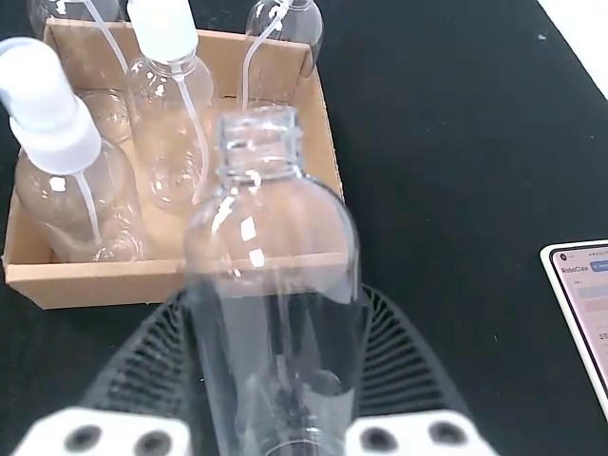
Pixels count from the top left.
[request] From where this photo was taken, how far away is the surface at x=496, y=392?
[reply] Its depth is about 0.257m.
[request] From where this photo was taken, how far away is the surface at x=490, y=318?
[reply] Its depth is about 0.278m.
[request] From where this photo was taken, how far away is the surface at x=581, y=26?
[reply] Its depth is about 0.420m.
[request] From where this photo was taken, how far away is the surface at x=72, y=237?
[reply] Its depth is about 0.183m.
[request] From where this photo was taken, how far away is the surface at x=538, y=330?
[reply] Its depth is about 0.281m.
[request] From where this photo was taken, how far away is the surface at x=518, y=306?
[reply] Its depth is about 0.286m.
